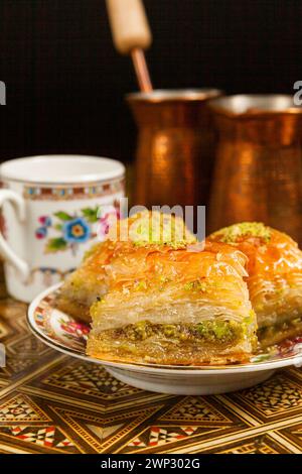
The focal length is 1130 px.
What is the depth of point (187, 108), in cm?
63.7
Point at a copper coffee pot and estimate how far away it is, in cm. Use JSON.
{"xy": [173, 146], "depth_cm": 64.2}
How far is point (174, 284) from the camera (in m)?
0.47
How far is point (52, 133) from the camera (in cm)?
80.7
